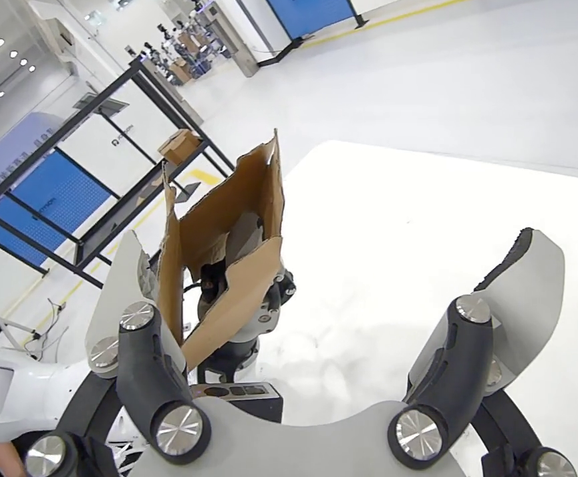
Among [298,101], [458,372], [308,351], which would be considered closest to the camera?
[458,372]

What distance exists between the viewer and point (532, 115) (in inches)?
48.03

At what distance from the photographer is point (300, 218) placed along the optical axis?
0.650 meters

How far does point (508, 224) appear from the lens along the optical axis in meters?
0.366

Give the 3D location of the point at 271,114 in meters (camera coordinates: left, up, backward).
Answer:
(0.200, 1.194, -3.033)

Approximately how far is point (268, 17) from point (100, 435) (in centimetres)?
478.7

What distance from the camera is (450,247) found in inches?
15.74

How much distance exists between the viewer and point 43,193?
3290 millimetres

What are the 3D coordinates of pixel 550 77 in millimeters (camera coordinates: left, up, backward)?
(-1202, 736, -1268)

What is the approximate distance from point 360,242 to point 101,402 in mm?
451

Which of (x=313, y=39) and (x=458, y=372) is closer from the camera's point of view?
(x=458, y=372)

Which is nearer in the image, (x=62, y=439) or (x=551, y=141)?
(x=62, y=439)

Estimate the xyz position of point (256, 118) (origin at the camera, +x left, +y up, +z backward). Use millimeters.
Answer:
(358, 1212, -3197)

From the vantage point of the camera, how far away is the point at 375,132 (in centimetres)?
186.6

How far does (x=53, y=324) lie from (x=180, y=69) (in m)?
3.760

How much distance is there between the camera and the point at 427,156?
1.726ft

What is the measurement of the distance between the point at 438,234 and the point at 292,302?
24.7cm

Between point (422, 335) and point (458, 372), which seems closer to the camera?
point (458, 372)

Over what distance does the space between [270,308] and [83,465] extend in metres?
0.237

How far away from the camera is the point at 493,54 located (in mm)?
1623

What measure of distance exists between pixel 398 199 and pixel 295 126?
89.83 inches

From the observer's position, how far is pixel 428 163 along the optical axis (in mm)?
515

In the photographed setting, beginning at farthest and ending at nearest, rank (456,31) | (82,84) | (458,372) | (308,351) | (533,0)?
(82,84), (456,31), (533,0), (308,351), (458,372)
